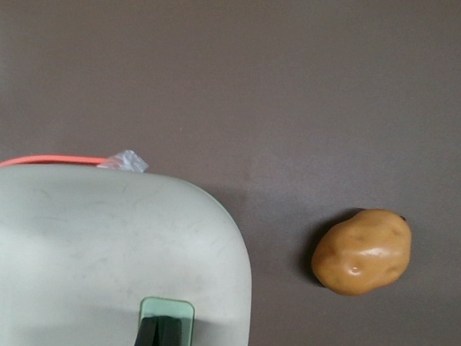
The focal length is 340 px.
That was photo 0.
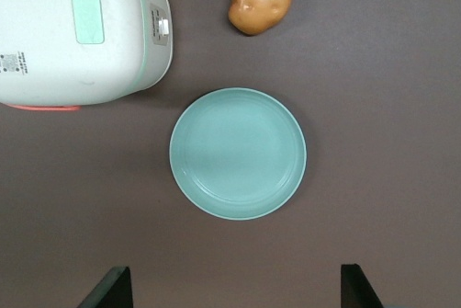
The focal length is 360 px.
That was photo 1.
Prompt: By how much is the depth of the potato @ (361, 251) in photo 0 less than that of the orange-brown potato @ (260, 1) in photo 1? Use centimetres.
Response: 14.8 centimeters

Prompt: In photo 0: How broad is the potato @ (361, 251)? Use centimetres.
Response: 8.8 centimeters

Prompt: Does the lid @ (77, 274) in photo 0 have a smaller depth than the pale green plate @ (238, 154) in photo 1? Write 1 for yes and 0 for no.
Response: 1

